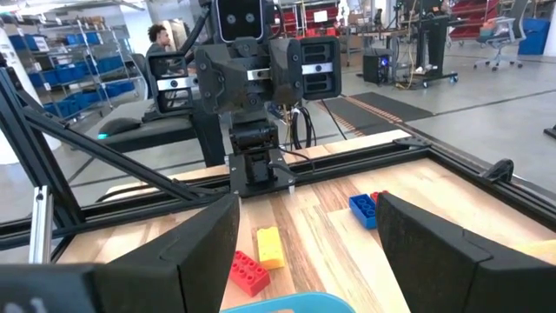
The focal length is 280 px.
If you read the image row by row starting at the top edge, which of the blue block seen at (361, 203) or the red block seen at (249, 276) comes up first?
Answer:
the blue block
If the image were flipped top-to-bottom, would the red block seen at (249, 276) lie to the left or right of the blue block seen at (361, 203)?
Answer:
left
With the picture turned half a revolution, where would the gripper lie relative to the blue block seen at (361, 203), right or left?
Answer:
right
